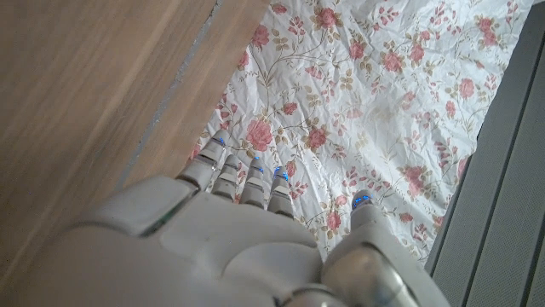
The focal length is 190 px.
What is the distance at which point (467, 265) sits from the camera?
41.74 inches

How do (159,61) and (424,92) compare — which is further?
(424,92)

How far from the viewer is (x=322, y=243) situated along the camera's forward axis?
569 mm

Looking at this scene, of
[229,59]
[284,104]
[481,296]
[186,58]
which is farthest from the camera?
[481,296]

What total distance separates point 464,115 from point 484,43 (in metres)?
0.241

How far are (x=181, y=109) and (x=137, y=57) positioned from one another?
0.150m

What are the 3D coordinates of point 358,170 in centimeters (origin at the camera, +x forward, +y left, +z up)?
(59.5, -26.0, -3.1)

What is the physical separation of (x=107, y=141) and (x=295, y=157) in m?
0.438

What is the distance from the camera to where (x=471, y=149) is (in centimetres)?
63.8

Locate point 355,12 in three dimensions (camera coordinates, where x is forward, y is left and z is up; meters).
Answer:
(0.570, -0.238, 0.408)

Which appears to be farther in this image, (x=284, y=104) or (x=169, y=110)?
(x=284, y=104)

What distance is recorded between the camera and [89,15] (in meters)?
0.126

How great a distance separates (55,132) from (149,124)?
4.57 inches

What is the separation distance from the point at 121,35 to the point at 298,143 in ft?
1.519

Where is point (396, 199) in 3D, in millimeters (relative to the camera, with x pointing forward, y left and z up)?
(616, -390, -119)

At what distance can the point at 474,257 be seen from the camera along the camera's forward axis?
1062 mm

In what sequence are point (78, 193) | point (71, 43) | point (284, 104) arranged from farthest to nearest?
point (284, 104), point (78, 193), point (71, 43)

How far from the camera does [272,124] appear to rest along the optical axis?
0.559m

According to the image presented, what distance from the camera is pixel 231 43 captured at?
40.9 cm

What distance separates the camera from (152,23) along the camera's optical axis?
7.03 inches

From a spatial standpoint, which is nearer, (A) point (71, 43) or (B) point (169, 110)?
(A) point (71, 43)

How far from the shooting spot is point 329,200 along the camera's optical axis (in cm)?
57.4

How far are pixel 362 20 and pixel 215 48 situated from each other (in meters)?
0.479
